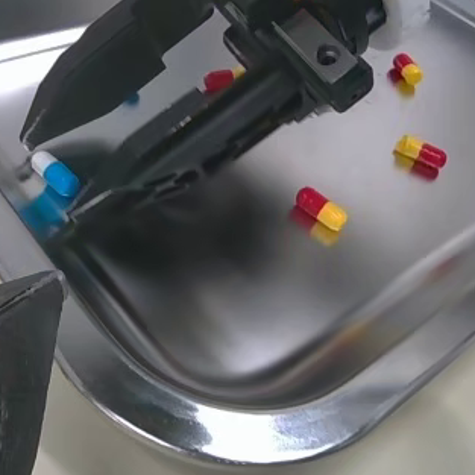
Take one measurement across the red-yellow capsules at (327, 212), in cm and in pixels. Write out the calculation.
Actual span: about 1.8 cm
Endpoints: (298, 192), (344, 224)
Span in the image = sqrt((344 - 298)^2 + (224 - 192)^2) = 56 px
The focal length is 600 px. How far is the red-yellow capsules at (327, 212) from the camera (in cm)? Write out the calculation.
Distance = focal length * actual span / span in the image = 600 * 1.8 / 56 = 19.3 cm
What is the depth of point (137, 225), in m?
0.181
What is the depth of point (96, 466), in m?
0.131
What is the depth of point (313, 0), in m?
0.149
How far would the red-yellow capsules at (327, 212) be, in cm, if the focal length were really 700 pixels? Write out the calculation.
Distance = focal length * actual span / span in the image = 700 * 1.8 / 56 = 22.5 cm
